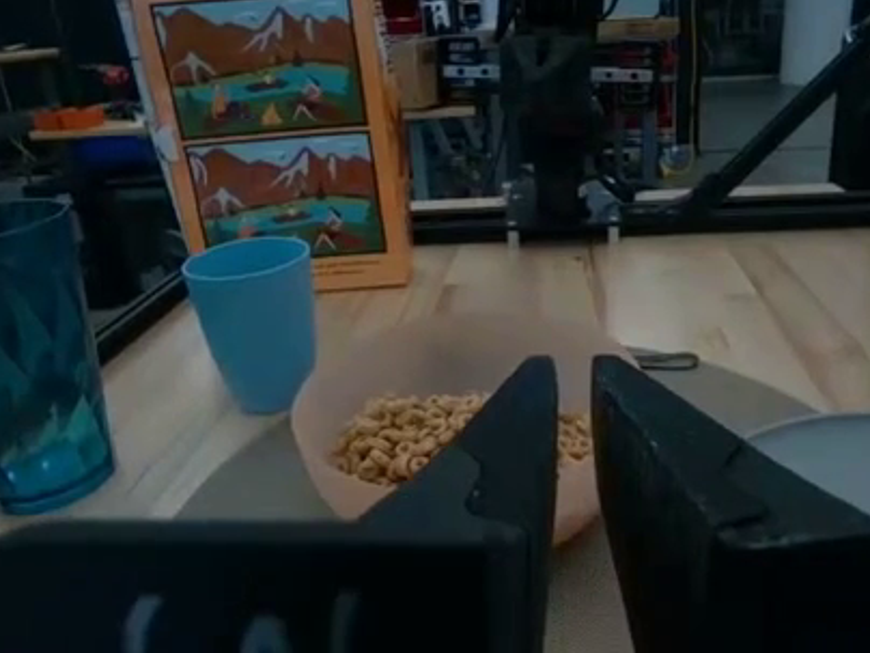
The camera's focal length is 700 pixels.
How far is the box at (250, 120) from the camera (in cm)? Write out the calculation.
Real size ≈ 20.8 cm
Edges: (167, 136), (392, 95)
Size in the image = sqrt((392 - 167)^2 + (136 - 95)^2) = 229 px
Distance = focal length * real size / size in the image = 700 * 20.8 / 229 = 63.6 cm
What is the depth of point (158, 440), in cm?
44.8
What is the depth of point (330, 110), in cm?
62.3
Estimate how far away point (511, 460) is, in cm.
7.1
